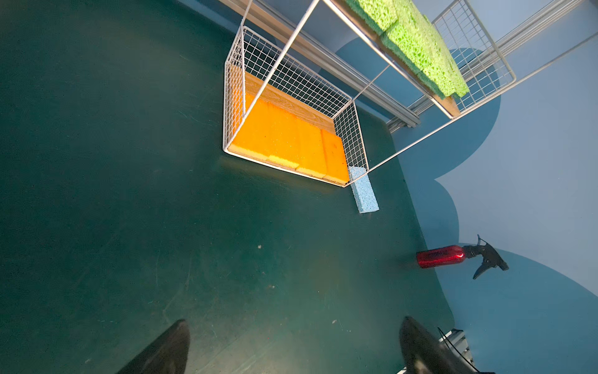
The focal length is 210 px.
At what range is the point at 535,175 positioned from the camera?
1.805 ft

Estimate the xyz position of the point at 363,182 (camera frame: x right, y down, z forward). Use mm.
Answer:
(178, -55, 547)

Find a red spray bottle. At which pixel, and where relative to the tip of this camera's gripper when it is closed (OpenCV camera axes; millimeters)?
[441, 255], offset (405, 77, 482)

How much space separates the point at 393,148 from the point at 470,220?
1.055 ft

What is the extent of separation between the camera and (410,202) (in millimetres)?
720

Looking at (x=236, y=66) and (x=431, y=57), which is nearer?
(x=431, y=57)

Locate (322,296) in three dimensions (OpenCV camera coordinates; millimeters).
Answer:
(49, 151, 374)

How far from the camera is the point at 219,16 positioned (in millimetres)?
426

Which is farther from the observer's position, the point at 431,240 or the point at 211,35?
the point at 431,240

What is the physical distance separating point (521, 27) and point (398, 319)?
78.6 centimetres

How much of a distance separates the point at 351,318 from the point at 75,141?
1.552 ft

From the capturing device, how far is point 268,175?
0.385 metres

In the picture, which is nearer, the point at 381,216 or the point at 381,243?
the point at 381,243

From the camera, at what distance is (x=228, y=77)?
0.388m

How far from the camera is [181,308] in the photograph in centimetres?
24.7

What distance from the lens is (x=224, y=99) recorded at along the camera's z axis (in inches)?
14.87

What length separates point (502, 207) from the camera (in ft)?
1.946

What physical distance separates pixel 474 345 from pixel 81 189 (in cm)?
95.2
